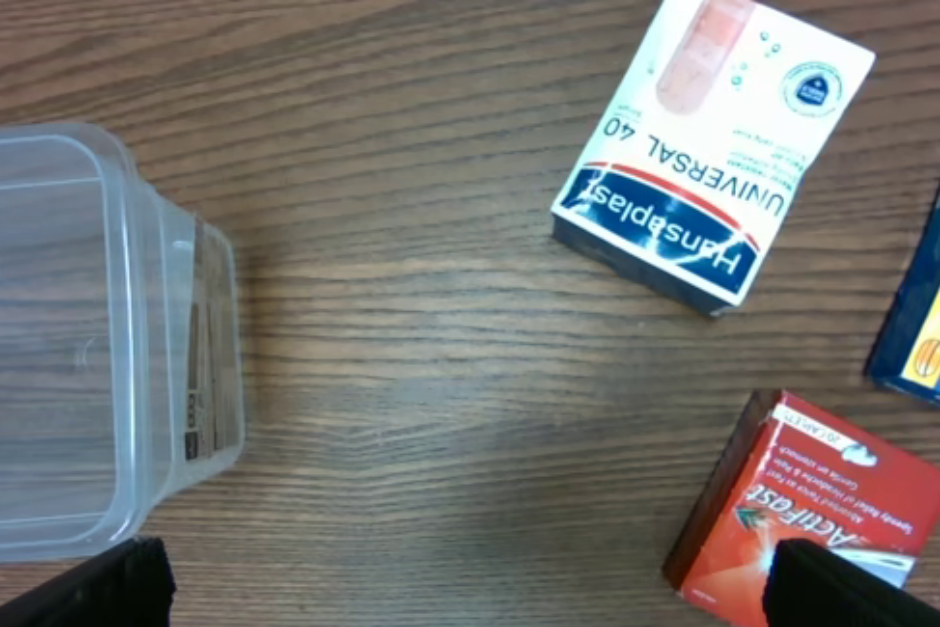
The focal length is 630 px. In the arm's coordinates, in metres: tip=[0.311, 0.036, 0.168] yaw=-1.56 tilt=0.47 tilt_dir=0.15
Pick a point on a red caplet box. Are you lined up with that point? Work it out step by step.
Red caplet box: pixel (815, 481)
Spot straight below the gripper: (491, 438)
Offset right in the picture ≈ 0.120 m
Offset up in the picture ≈ -0.010 m
Picture right, in the arm's axes = (cos(yaw), sin(yaw)) = (cos(-1.56), sin(-1.56)) = (0.011, -1.000)
Picture up, in the arm's axes = (-sin(yaw), cos(yaw)) = (1.000, 0.011)
Move = offset right * picture right + offset up * picture up = 0.120 * (0.011, -1.000) + (-0.010) * (1.000, 0.011) = (-0.009, -0.120) m
New position = tip + move = (0.311, 0.036) + (-0.009, -0.120) = (0.302, -0.084) m
Length of the move = sqrt((-0.009)^2 + (-0.120)^2) = 0.120 m
Lined up (within 0.02 m)? 0.120 >= 0.02, so no
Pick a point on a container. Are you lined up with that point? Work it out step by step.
Container: pixel (47, 365)
Spot straight below the gripper: (491, 438)
Offset right in the picture ≈ -0.210 m
Offset up in the picture ≈ 0.031 m
Picture right, in the arm's axes = (cos(yaw), sin(yaw)) = (cos(-1.56), sin(-1.56)) = (0.011, -1.000)
Picture up, in the arm's axes = (-sin(yaw), cos(yaw)) = (1.000, 0.011)
Move = offset right * picture right + offset up * picture up = -0.210 * (0.011, -1.000) + 0.031 * (1.000, 0.011) = (0.029, 0.210) m
New position = tip + move = (0.311, 0.036) + (0.029, 0.210) = (0.340, 0.246) m
Length of the move = sqrt(0.029^2 + 0.210^2) = 0.212 m
Lined up (within 0.02 m)? 0.212 >= 0.02, so no
